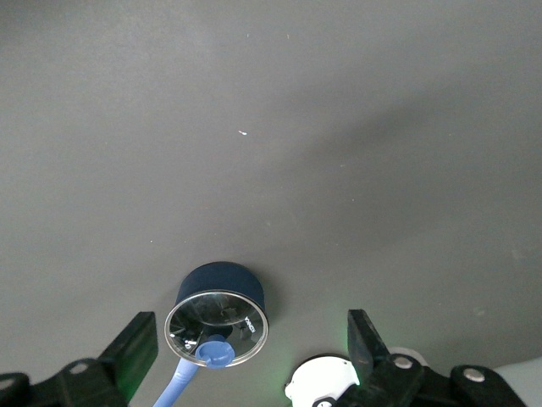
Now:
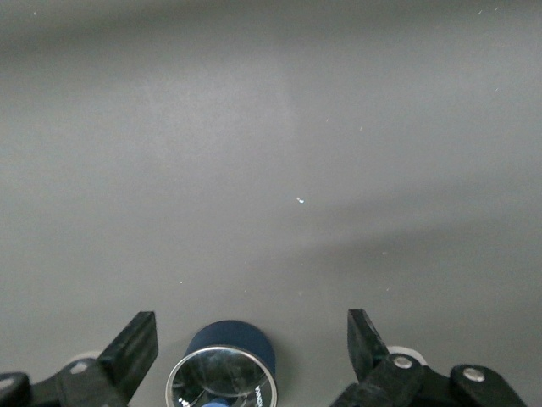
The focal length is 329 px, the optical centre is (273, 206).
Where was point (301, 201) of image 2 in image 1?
[245, 133]
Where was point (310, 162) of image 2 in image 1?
[242, 88]
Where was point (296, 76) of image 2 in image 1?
out of view
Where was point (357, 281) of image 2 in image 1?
[322, 198]
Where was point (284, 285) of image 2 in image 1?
[251, 219]
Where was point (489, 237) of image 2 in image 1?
[447, 124]
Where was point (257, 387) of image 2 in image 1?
[247, 317]
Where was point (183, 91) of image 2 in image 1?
[74, 39]
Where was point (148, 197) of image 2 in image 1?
[85, 168]
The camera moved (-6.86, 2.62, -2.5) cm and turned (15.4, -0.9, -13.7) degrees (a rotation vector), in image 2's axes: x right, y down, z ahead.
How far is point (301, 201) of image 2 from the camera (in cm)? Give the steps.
In image 1: (245, 133)
Lens distortion: small
Without the rotation = (245, 133) rotated by (-15.4, 0.9, 13.7) degrees = (258, 218)
Shift in x = 258 - 301 = -43 px
Pixels from centre = 258 - 273 = -15 px
Depth = (focal length * move right - pixels from centre * move ahead) / shift = (329 * (-6.86) - (-15) * (-2.5)) / (-43) = (-2256.94 - 37.5) / (-43) = -2294.44 / (-43) = 53.4 cm
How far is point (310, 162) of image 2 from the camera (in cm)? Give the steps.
In image 1: (242, 88)
Lens distortion: small
Without the rotation = (242, 88) rotated by (-15.4, 0.9, 13.7) degrees = (266, 177)
Shift in x = 266 - 310 = -44 px
Pixels from centre = 266 - 273 = -7 px
Depth = (focal length * move right - pixels from centre * move ahead) / shift = (329 * (-6.86) - (-7) * (-2.5)) / (-44) = (-2256.94 - 17.5) / (-44) = -2274.44 / (-44) = 51.7 cm
